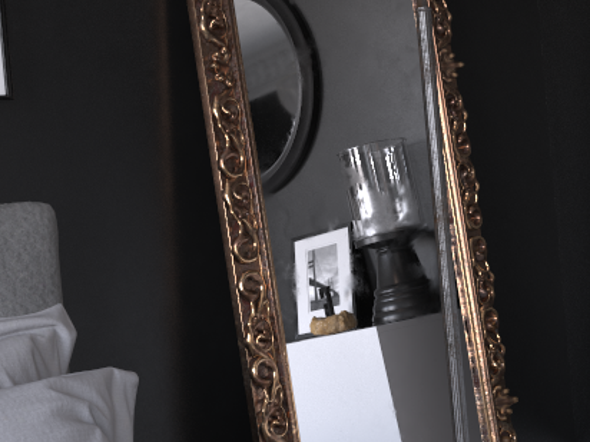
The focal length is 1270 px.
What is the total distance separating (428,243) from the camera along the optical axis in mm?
3574

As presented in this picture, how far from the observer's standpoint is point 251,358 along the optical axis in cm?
304

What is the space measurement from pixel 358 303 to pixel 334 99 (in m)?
0.54

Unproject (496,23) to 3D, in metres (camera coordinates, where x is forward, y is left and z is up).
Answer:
(4.05, -0.63, 0.62)

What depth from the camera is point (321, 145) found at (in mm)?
3317

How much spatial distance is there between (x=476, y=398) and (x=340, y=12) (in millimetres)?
1150

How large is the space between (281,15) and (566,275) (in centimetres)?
151

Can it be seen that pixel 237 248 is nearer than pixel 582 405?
Yes

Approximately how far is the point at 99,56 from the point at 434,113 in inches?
31.3

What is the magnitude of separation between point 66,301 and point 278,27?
93 centimetres

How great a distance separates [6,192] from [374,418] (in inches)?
46.2

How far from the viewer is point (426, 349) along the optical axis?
3.51 metres

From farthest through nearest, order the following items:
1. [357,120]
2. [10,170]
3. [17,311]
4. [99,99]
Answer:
[357,120]
[99,99]
[10,170]
[17,311]

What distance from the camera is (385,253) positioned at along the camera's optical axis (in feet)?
11.3

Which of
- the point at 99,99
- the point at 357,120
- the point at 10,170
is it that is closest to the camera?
the point at 10,170

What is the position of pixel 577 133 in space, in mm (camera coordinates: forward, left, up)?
(4163, -908, 282)

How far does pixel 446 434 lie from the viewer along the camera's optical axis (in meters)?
3.52

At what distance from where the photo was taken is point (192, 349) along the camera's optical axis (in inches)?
122

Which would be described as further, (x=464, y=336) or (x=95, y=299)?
(x=464, y=336)

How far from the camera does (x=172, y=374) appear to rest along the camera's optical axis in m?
3.05

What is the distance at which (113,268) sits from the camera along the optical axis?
2.94 m

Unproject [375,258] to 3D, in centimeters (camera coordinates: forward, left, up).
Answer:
(341, -21, -10)

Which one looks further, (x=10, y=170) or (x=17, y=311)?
(x=10, y=170)
